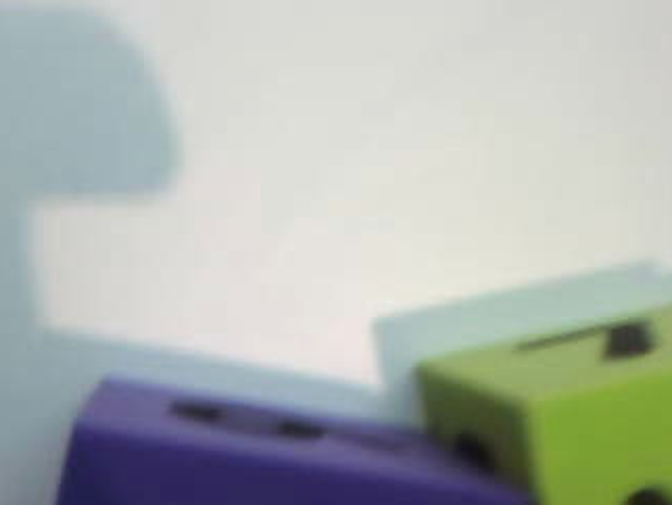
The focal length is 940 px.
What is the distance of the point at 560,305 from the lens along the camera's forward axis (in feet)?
0.508

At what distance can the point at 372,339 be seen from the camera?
150mm

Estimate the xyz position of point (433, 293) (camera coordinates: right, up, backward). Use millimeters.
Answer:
(16, -7, -151)

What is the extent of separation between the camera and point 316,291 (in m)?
0.148

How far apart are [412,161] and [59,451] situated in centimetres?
7.0

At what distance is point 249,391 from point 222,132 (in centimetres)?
4.0

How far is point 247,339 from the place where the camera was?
5.77 inches

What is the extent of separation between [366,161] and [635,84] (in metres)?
0.047

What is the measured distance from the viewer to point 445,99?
0.495 ft

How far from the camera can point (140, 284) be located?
144 millimetres

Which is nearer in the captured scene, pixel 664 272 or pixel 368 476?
pixel 368 476

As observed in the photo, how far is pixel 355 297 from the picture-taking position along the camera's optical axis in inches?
5.87

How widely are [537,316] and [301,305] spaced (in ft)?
0.128

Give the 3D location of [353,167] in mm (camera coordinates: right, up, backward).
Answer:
(3, 13, -149)

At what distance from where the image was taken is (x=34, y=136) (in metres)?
0.141

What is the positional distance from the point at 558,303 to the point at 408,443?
1.61 inches

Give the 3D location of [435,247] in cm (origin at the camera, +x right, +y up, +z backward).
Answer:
(1.6, 0.1, -15.1)

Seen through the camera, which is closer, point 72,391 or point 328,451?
point 328,451

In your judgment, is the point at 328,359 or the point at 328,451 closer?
the point at 328,451

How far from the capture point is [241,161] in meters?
0.146

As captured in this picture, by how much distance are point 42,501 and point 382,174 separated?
0.071 metres
